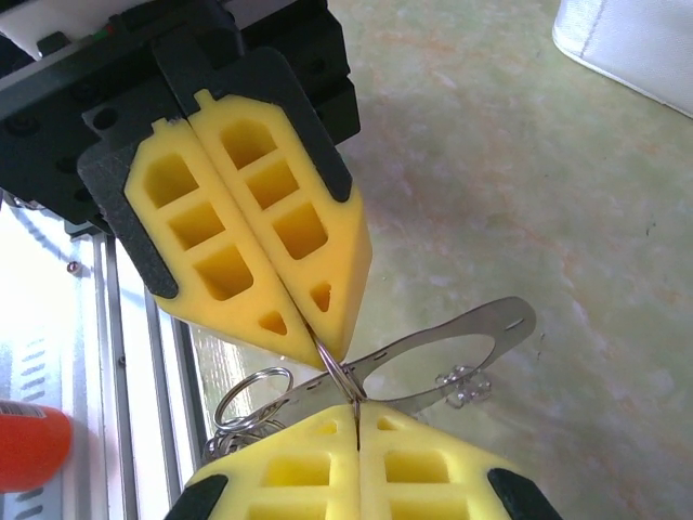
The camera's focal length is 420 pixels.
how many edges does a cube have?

twelve

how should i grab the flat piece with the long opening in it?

gently, by its edges

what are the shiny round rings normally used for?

they're normally used to hold keys or small tags together.

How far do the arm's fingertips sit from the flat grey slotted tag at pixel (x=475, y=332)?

20.6 cm

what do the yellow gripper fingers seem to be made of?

they look like they're made of a soft rubbery plastic.

